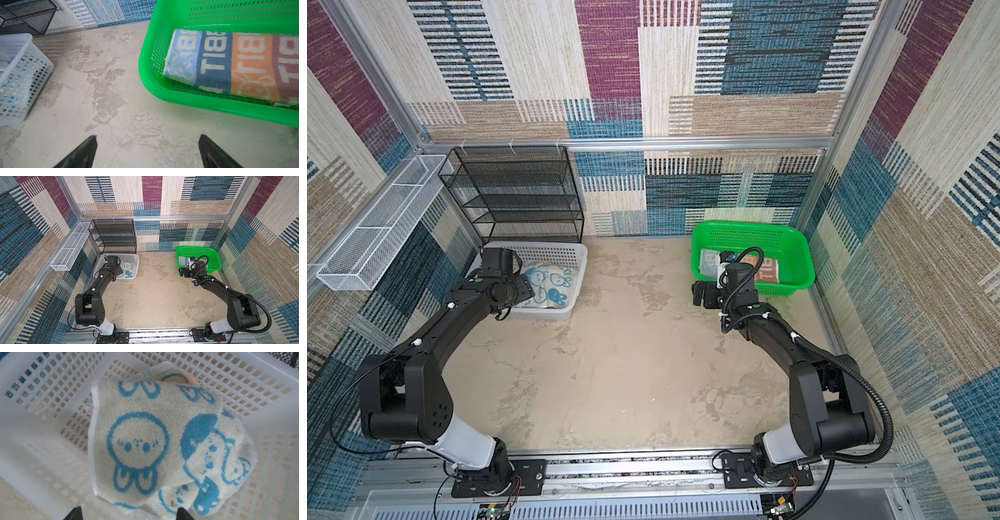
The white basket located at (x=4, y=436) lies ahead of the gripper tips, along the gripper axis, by 6.5 centimeters.
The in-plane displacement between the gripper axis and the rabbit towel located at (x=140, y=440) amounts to 1.0 centimeters to the right and 2.6 centimeters up.
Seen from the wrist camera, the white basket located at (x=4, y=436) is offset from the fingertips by 13.1 centimeters to the left.
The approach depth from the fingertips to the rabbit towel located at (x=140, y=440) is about 3.2 centimeters.
